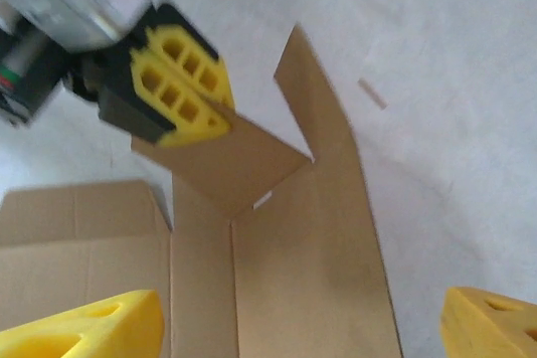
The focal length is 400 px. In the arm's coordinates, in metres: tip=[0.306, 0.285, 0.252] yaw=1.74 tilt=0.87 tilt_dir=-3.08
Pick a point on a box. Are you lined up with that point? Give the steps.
Box: at (266, 272)
Spot straight below the gripper: (266, 324)
Gap right in the picture ≈ -0.001 m
Gap up in the picture ≈ 0.033 m
Picture right, in the arm's axes = (cos(yaw), sin(yaw)) = (cos(1.74), sin(1.74)) = (-0.168, 0.986)
Picture up, in the arm's axes = (-sin(yaw), cos(yaw)) = (-0.986, -0.168)
Move = gap right × picture right + gap up × picture up = -0.001 × (-0.168, 0.986) + 0.033 × (-0.986, -0.168) = (-0.032, -0.007) m
New position = tip + move = (0.306, 0.285) + (-0.032, -0.007) = (0.274, 0.278) m
Distance to move = √((-0.032)² + (-0.007)²) = 0.033 m
Lined up (within 0.02 m)? 0.033 ≥ 0.02, so no
